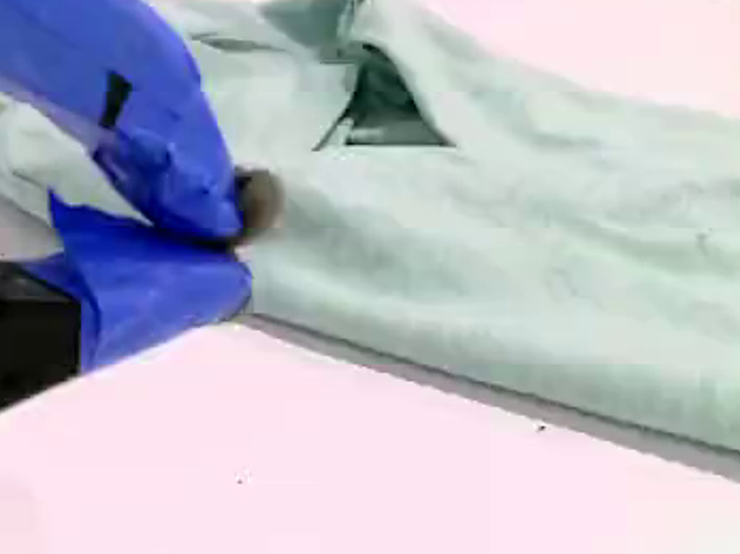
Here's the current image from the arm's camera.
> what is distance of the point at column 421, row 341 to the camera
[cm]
17.7 cm
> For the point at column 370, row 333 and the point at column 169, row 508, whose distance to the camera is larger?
the point at column 370, row 333
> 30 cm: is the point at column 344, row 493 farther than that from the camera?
no
